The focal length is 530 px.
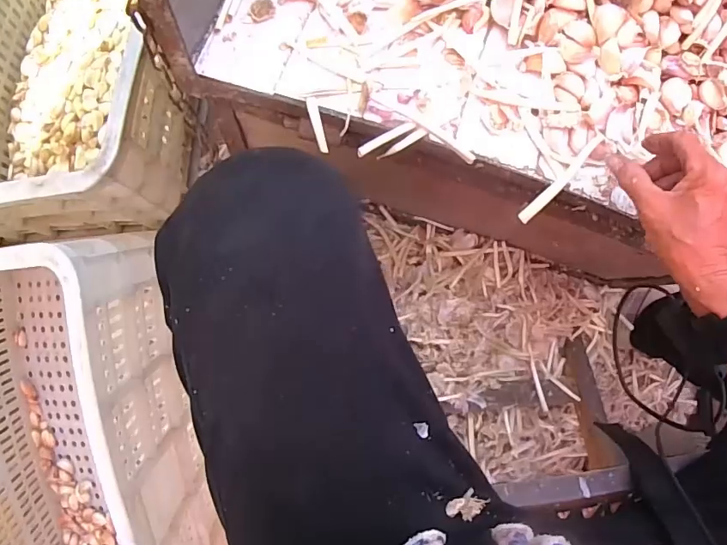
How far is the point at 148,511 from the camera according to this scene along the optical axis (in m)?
0.466

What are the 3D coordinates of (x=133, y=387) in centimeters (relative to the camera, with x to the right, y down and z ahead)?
(-23.9, 10.1, 48.5)

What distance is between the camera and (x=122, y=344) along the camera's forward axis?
0.473 m

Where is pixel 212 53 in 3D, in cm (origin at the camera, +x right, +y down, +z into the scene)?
(-12.3, -15.9, 36.0)

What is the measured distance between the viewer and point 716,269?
0.914 feet

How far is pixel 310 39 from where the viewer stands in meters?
0.366

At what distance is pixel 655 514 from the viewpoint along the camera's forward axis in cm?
31.8

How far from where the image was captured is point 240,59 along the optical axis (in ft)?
1.191

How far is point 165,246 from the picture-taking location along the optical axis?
286 mm

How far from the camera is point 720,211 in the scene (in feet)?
0.914

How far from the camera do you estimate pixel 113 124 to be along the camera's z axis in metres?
0.418
